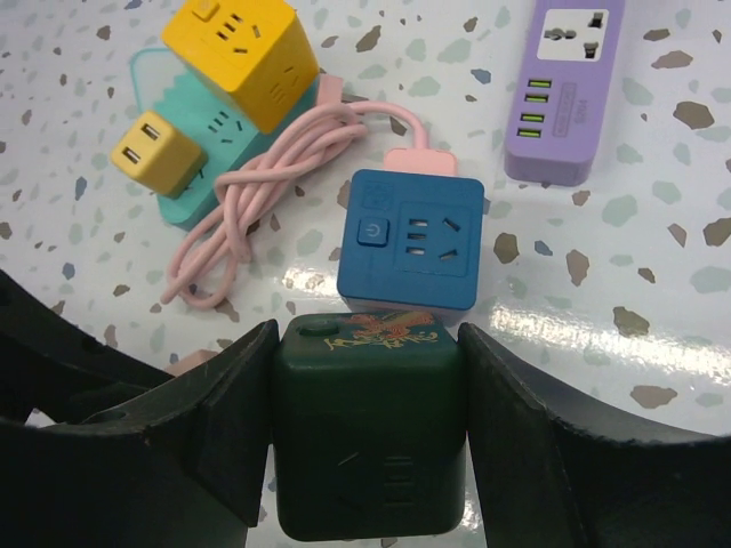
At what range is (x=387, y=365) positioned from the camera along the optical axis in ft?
0.39

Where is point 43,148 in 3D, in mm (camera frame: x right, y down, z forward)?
(-301, -120, 404)

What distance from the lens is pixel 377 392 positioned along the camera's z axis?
11.7cm

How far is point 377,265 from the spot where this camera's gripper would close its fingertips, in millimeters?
51

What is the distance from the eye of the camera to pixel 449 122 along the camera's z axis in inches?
11.69

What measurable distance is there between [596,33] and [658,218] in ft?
0.36

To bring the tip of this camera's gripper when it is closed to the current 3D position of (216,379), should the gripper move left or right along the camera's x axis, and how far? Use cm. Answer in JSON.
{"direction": "left", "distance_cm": 3.2}

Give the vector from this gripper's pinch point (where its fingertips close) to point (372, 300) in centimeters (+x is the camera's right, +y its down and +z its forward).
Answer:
(0.1, -0.9, 4.2)

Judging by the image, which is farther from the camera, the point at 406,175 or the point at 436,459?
the point at 406,175

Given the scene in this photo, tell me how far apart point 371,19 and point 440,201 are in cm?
21.5

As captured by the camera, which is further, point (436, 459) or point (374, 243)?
point (374, 243)

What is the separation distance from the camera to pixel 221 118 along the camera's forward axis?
0.31 m

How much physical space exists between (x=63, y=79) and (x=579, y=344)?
1.624 feet

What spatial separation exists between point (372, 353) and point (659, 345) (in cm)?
18.9

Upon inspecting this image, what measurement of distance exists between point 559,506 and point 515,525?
0.086 ft

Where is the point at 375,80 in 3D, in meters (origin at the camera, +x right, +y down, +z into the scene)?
(0.000, -0.144, 0.321)

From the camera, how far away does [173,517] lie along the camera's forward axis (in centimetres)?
7.2

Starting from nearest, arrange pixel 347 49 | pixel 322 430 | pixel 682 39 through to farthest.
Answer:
1. pixel 322 430
2. pixel 682 39
3. pixel 347 49

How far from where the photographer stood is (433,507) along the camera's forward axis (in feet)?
0.40

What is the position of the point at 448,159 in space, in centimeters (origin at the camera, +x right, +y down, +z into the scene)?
(4.2, -6.9, 25.6)

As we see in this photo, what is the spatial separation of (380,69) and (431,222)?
0.596 feet

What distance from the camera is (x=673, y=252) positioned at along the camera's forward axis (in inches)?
9.52

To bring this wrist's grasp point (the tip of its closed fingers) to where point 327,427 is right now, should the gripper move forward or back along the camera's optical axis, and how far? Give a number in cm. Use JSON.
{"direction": "back", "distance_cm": 3.2}

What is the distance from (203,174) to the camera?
0.997 feet

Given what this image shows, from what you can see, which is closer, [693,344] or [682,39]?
[693,344]

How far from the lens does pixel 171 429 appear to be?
71mm

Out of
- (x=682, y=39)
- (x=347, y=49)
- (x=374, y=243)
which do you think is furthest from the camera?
(x=347, y=49)
